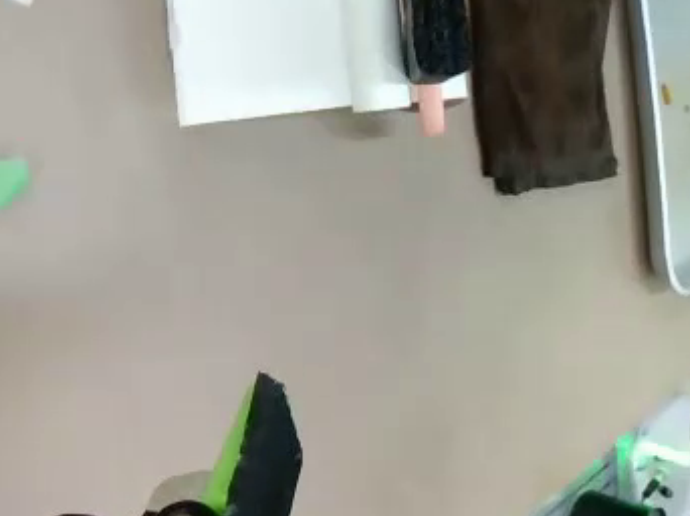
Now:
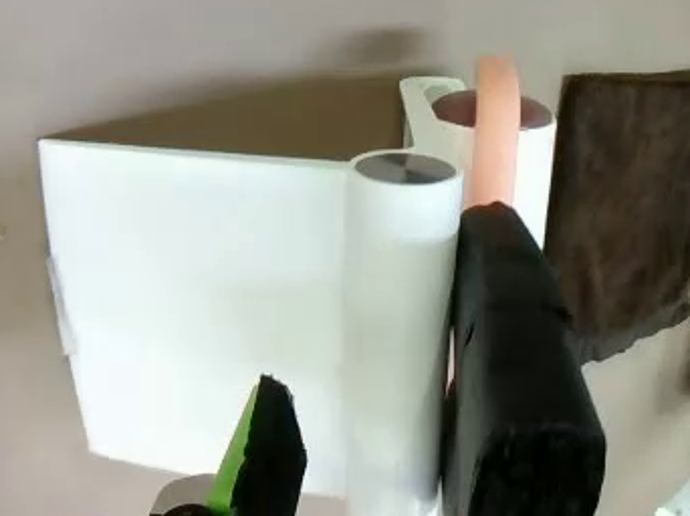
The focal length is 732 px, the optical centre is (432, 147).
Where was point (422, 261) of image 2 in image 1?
out of view
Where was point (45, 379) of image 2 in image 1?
[156, 67]
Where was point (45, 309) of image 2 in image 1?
[160, 19]
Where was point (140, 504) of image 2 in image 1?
[211, 190]
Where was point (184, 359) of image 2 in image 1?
[248, 25]
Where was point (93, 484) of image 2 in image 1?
[180, 161]
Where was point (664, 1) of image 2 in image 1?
out of view
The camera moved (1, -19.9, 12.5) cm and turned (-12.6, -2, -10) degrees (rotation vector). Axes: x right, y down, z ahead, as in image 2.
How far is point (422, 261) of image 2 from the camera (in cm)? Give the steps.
Same point in image 1: out of view, so can't triangulate
Estimated depth ≈ 15.7 cm
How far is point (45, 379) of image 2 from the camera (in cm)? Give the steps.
Same point in image 1: (156, 67)
Lens distortion: too large to triangulate
Estimated depth ≈ 18.9 cm
